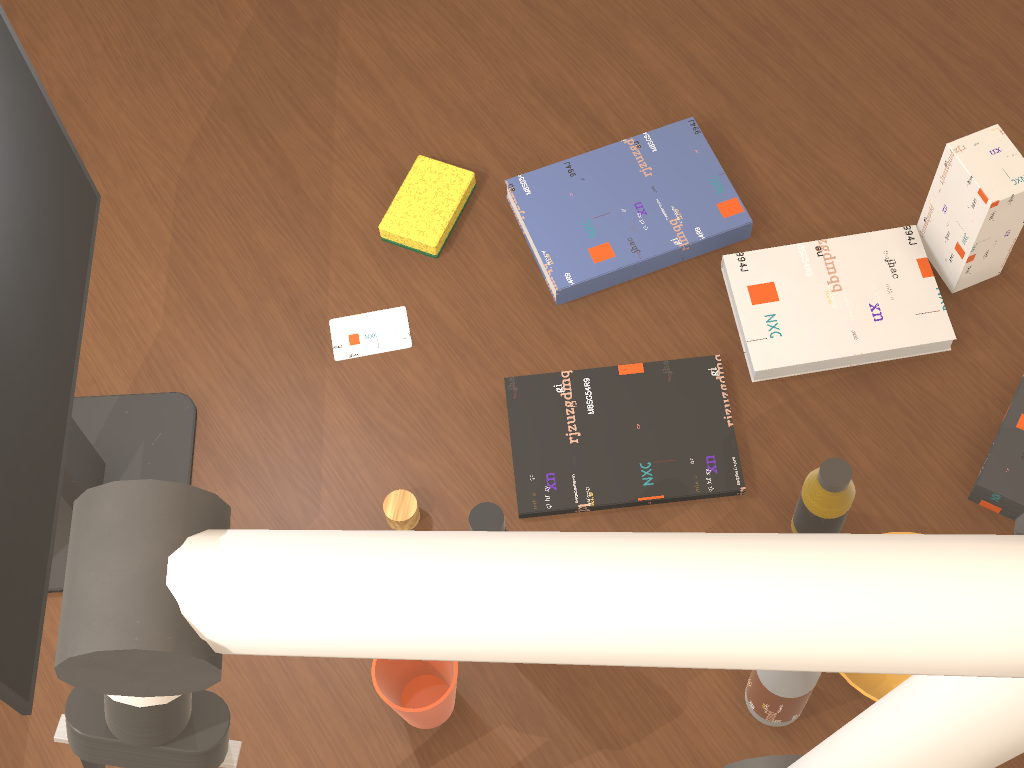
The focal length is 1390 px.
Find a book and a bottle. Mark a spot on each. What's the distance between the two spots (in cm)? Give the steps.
Book: at (622, 437), depth ≈ 144.0 cm
Bottle: at (825, 499), depth ≈ 129.6 cm
Gap across the image ≈ 18.6 cm
Depth gap = 144.0 − 129.6 = 14.4 cm
Total distance = √(gap across the image² + depth gap²) = √(18.6² + 14.4²) = 23.5 cm
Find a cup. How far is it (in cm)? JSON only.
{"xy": [417, 689], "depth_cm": 133.3}
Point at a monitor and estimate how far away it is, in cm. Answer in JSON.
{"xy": [46, 370], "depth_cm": 127.2}
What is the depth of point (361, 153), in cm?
164.6
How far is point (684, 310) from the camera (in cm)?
152.2
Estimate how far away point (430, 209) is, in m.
1.570
